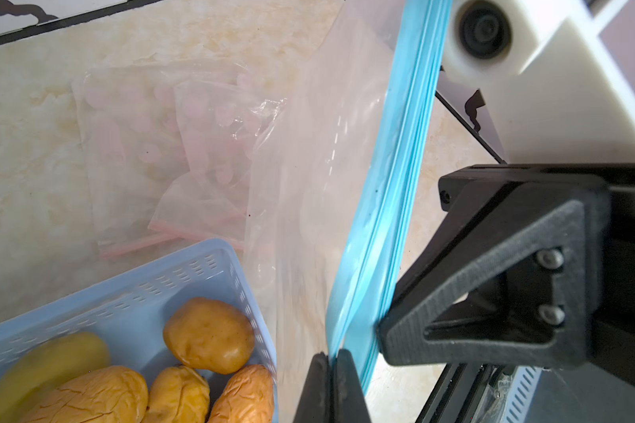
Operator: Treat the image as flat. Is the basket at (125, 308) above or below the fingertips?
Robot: above
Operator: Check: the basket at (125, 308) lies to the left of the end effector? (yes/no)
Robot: yes
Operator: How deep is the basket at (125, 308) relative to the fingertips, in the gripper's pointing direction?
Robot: about 14.7 centimetres
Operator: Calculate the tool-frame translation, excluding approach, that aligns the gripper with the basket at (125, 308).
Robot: 21.4 centimetres to the left; 11.7 centimetres down
